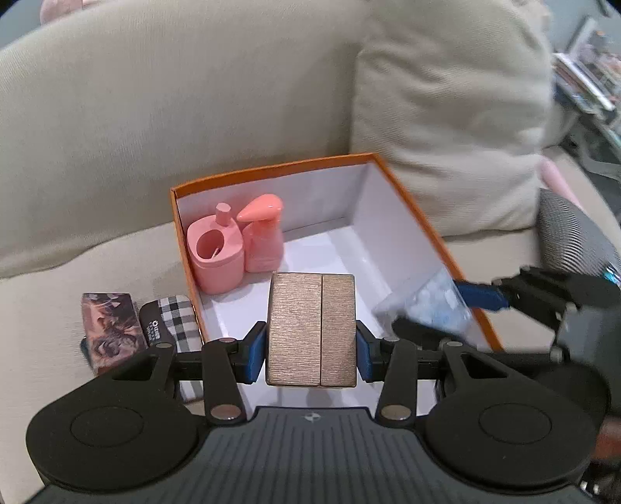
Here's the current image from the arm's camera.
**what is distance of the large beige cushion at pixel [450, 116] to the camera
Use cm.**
30.5

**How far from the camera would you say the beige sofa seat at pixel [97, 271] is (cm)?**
29.7

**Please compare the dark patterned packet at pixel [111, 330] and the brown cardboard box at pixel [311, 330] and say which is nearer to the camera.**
brown cardboard box

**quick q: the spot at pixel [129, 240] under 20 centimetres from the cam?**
no

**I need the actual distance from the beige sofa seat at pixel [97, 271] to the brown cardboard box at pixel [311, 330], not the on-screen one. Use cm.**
32.5

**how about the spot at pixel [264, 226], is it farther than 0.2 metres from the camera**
yes

